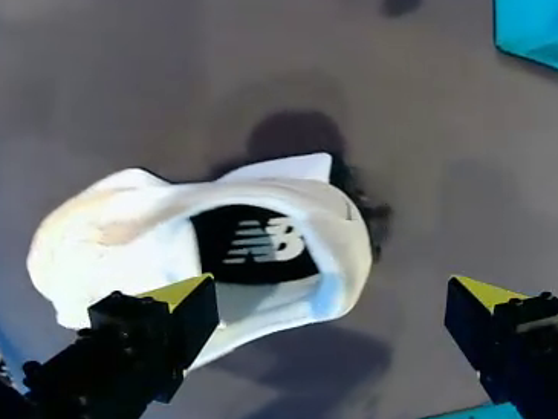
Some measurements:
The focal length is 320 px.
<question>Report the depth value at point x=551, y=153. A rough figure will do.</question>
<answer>0.22 m.</answer>
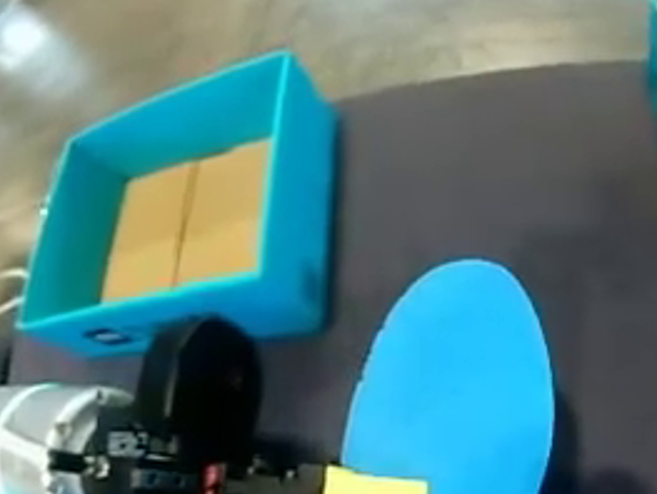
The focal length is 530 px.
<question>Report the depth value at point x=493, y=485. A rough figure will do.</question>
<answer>0.18 m.</answer>
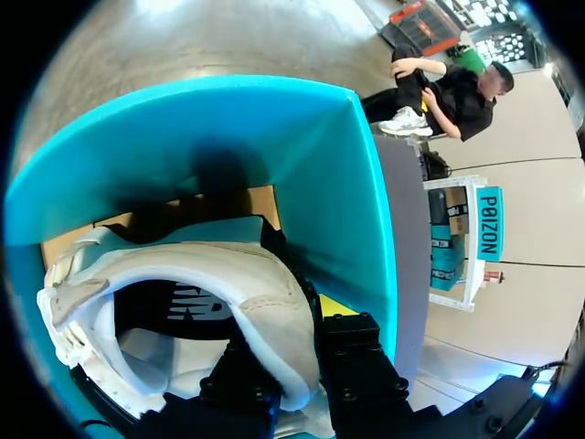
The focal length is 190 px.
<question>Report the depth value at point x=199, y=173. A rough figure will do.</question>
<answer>0.11 m.</answer>
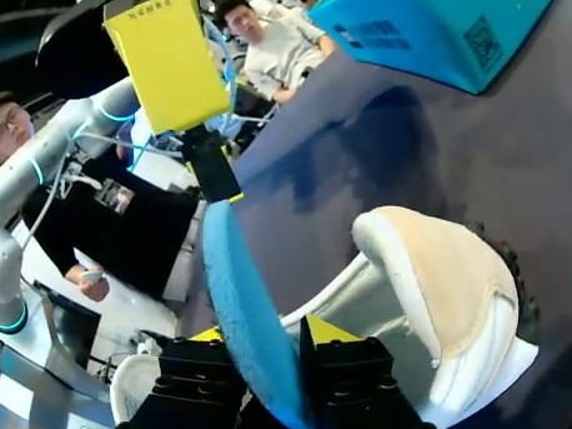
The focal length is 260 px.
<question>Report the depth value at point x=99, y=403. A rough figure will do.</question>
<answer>0.45 m.</answer>
